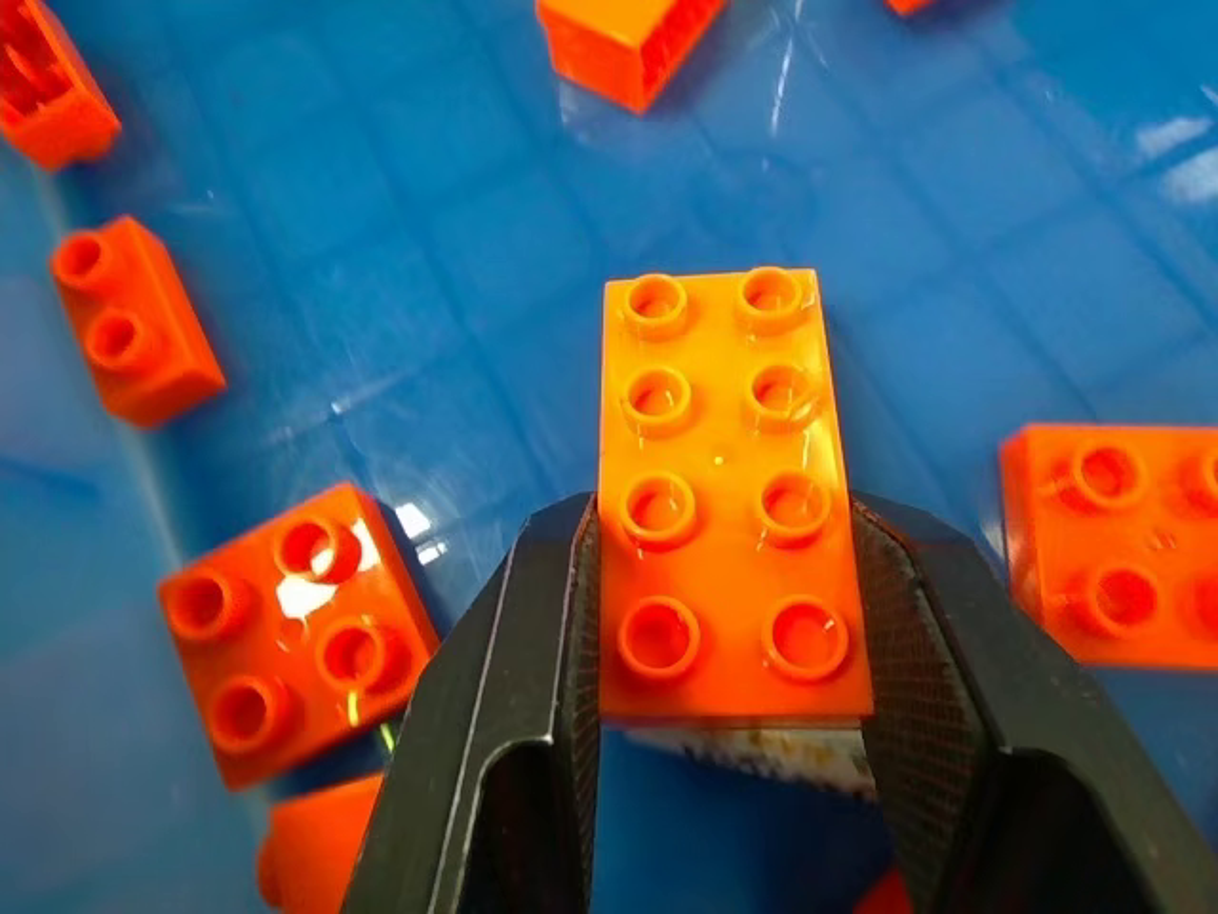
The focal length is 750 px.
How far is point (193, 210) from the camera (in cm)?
14.0
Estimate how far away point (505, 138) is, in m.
0.141
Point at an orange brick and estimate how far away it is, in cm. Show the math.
Position in the image: (729, 585)
Endpoints: (598, 499), (847, 495)
Span in the image = sqrt((847 - 598)^2 + (499 - 495)^2) = 249 px
True span: about 3.0 cm
Depth = focal length * true span / span in the image = 750 * 3.0 / 249 = 9.0 cm
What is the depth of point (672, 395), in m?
0.100
